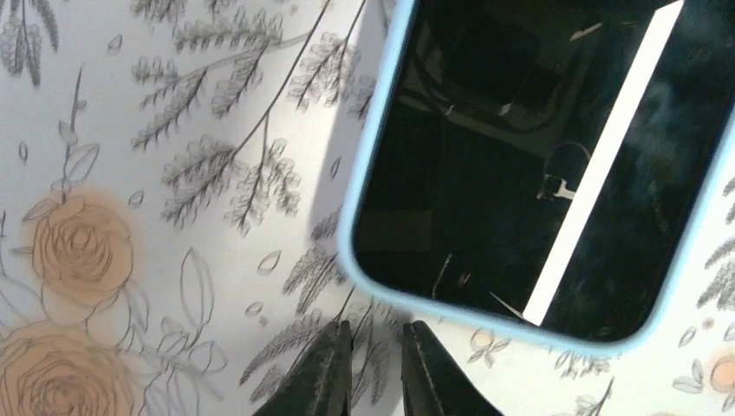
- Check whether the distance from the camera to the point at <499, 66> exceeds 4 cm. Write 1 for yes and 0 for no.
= 1
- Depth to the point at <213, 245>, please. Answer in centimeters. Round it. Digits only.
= 10
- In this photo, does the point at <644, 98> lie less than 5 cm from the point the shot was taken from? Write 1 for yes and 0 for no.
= 0
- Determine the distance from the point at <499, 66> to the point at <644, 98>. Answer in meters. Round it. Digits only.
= 0.03
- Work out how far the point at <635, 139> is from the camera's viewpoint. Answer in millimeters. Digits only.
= 85
